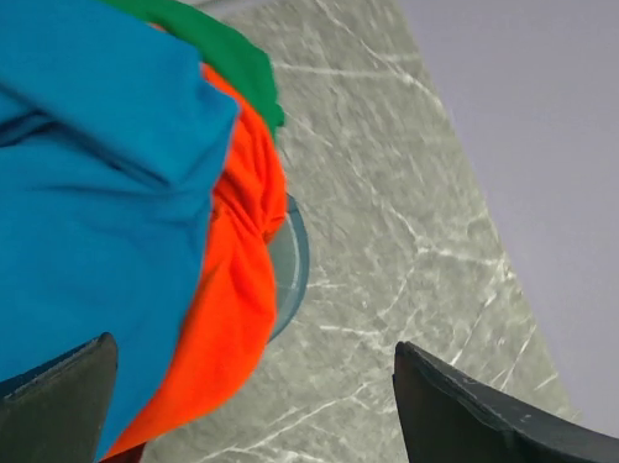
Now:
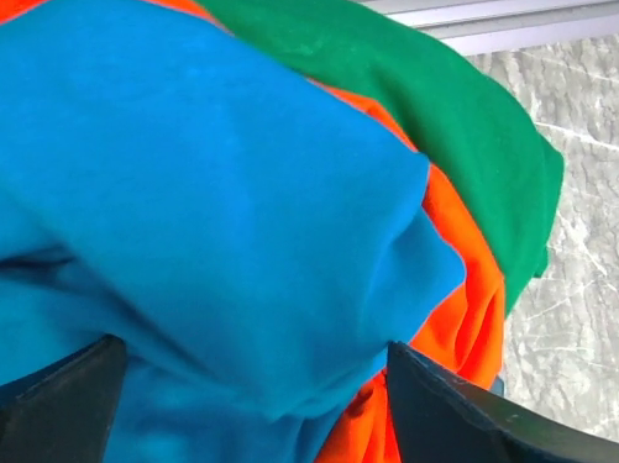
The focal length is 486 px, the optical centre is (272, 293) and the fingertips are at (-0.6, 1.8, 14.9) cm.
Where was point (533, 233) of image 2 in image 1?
[267, 94]
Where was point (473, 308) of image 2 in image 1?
[255, 139]
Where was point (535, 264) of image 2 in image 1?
[276, 113]
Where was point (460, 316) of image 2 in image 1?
[249, 145]
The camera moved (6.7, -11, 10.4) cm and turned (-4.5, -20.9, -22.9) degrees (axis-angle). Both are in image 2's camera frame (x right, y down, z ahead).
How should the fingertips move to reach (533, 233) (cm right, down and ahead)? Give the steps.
In image 1: (267, 94)
Lens distortion: small
Without the rotation = (267, 94) rotated by (4.5, 20.9, 22.9) degrees = (551, 80)
Shift in y = 80 − 233 = -153 px
Pixels from centre = 80 − 293 = -213 px
Depth = (focal length × move down − pixels from centre × move ahead) ÷ shift = (486 × (-11) − (-213) × 10.4) ÷ (-153) = (-5346 − (-2215.2)) ÷ (-153) = -3130.8 ÷ (-153) = 20.5 cm
Right of the camera = (x − centre x) × depth ÷ focal length = (533 − 272) × 20.5 ÷ 486 = 11.0 cm
Down from the camera = (y − centre y) × depth ÷ focal length = (233 − 293) × 20.5 ÷ 486 = -2.5 cm
From the fingertips = (right, down, depth) − fingertips = (11.0, -2.5, 20.5) − (-0.6, 1.8, 14.9) = (11.6, -4.3, 5.6) cm
Between the fingers? no
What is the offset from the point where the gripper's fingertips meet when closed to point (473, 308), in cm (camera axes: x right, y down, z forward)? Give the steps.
In image 1: (255, 139)
Lens distortion: small
Without the rotation = (255, 139) rotated by (4.5, 20.9, 22.9) degrees = (515, 126)
Shift in y = 126 − 308 = -182 px
Pixels from centre = 126 − 293 = -167 px
Depth = (focal length × move down − pixels from centre × move ahead) ÷ shift = (486 × (-11) − (-167) × 10.4) ÷ (-182) = (-5346 − (-1736.8)) ÷ (-182) = -3609.2 ÷ (-182) = 19.8 cm
Right of the camera = (x − centre x) × depth ÷ focal length = (473 − 272) × 19.8 ÷ 486 = 8.2 cm
Down from the camera = (y − centre y) × depth ÷ focal length = (308 − 293) × 19.8 ÷ 486 = 0.6 cm
From the fingertips = (right, down, depth) − fingertips = (8.2, 0.6, 19.8) − (-0.6, 1.8, 14.9) = (8.8, -1.2, 4.9) cm
Between the fingers? no
